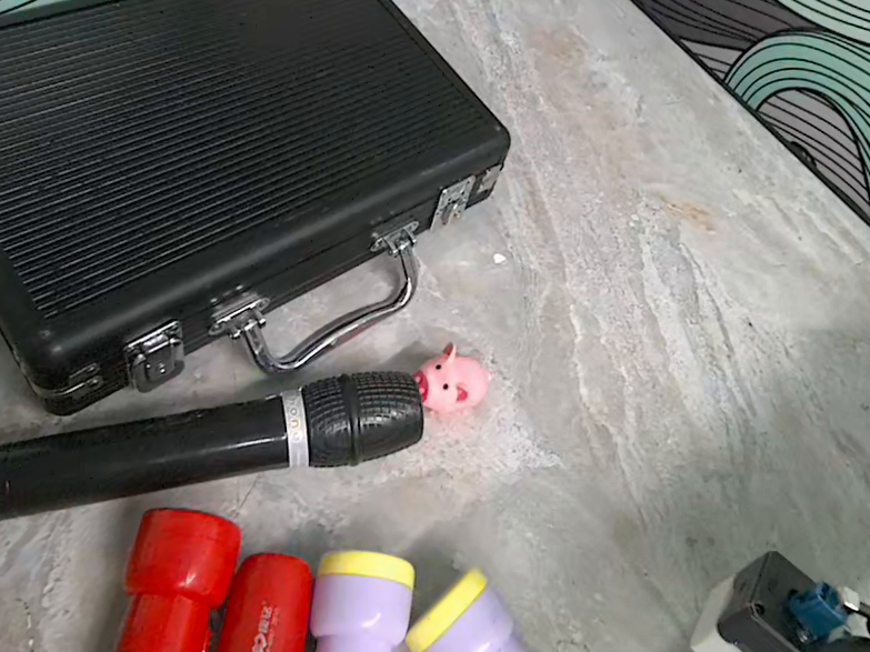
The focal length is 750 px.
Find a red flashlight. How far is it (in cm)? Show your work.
Pixel: (182, 561)
Edges: (128, 615), (210, 638)
Size in the image = √((210 − 128)² + (638 − 615)²) = 85 px
True size ≈ 3.5 cm
Depth = focal length × true size ÷ size in the image = 750 × 3.5 ÷ 85 = 30.9 cm
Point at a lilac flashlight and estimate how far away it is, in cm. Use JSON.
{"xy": [463, 640], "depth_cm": 33.6}
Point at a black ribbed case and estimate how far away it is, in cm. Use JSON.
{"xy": [168, 149], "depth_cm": 40.1}
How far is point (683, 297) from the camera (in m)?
0.539
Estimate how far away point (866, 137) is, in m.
0.695
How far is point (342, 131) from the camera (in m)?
0.441
